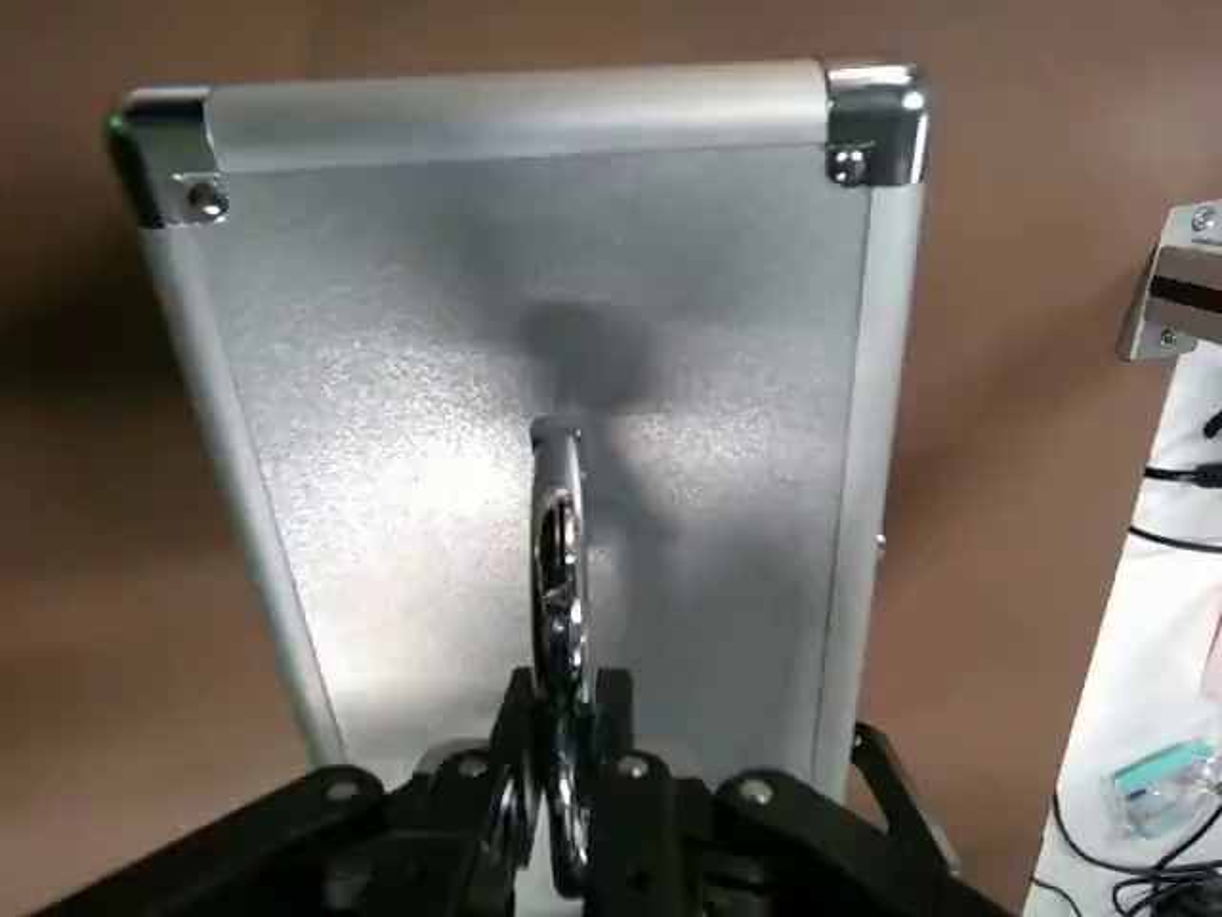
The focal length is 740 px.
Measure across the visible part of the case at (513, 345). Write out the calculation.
Actual size ~ 14.4 cm
Edge pixels: (503, 688), (521, 75)
Size in pixels = sqrt((521 - 503)**2 + (688 - 75)**2) = 613 px
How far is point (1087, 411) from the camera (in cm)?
40.2
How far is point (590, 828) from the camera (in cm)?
9.3
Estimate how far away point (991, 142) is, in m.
0.325
